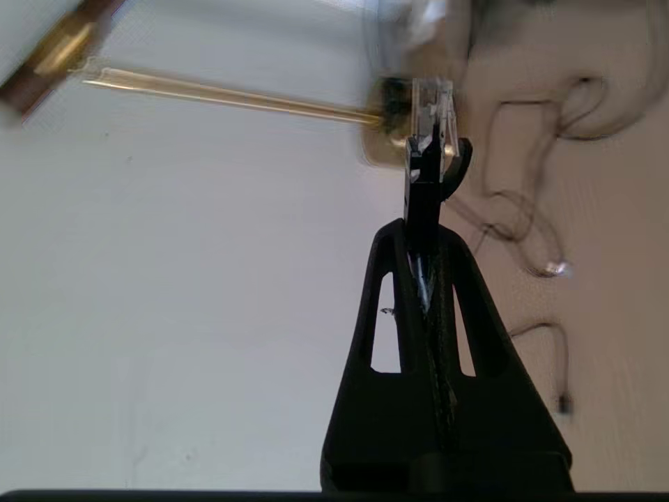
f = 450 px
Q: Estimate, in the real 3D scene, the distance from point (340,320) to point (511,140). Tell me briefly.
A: Between point (340,320) and point (511,140), the distance is 30.8 cm.
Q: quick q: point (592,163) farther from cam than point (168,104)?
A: no
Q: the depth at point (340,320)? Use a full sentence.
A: From the look of it, point (340,320) is 57.1 cm from the camera.
